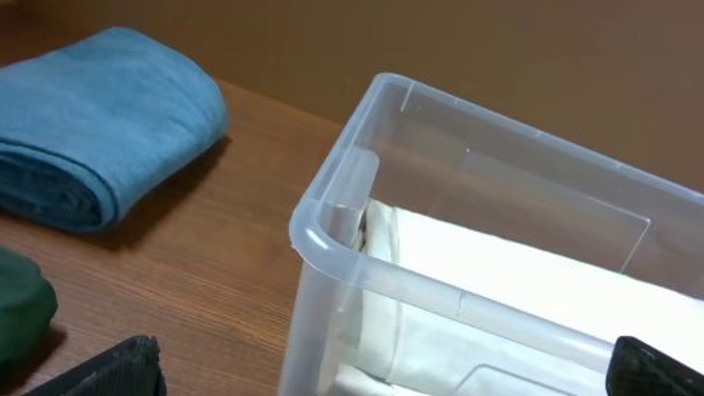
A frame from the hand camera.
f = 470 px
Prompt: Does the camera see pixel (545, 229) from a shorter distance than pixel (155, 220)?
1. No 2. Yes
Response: 1

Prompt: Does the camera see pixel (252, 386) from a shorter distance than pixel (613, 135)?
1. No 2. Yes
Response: 2

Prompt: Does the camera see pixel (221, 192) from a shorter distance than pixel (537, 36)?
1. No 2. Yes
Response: 2

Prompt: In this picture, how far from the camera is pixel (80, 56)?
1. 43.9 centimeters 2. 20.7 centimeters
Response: 1

